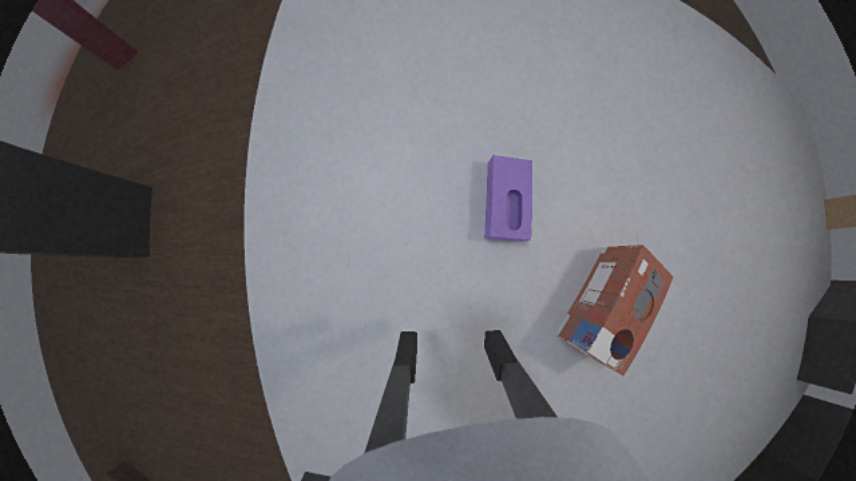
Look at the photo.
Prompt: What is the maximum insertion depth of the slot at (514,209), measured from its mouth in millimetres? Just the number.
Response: 10

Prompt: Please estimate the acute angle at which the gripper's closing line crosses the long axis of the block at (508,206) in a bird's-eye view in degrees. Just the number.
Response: 86

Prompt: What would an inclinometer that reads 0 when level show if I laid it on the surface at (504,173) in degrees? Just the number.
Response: 0

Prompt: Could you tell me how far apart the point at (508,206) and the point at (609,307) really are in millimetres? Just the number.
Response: 114

